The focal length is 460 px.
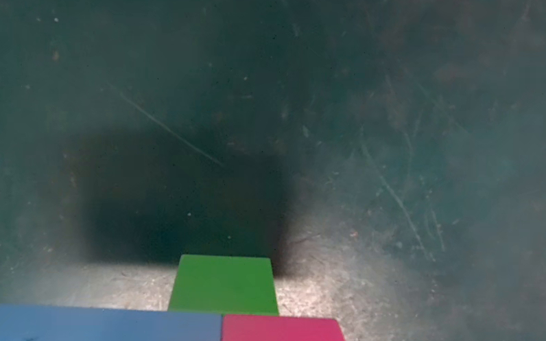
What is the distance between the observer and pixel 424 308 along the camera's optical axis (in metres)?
0.164

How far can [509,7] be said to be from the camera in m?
0.147

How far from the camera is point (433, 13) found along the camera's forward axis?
0.474 ft

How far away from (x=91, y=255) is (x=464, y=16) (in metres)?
0.131

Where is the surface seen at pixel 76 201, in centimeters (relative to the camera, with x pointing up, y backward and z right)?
(-0.9, -14.3, -6.4)

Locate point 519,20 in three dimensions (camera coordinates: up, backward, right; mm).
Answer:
(38, -148, 67)

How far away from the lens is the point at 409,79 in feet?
0.484

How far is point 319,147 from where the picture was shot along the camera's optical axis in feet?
0.487

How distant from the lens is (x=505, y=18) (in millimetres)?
147

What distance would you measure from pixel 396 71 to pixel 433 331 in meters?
0.084

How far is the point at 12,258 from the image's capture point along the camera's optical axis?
0.144 m

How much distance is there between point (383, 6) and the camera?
0.468 ft

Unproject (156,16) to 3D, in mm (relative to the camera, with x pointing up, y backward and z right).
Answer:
(41, -135, -35)

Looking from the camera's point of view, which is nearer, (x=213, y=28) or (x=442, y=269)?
(x=213, y=28)

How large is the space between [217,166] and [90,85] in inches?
1.78

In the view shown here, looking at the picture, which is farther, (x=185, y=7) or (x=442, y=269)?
(x=442, y=269)

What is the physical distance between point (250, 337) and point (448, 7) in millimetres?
101

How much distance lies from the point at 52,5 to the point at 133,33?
24mm

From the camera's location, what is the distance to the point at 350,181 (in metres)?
0.152

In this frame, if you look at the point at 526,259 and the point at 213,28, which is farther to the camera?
the point at 526,259
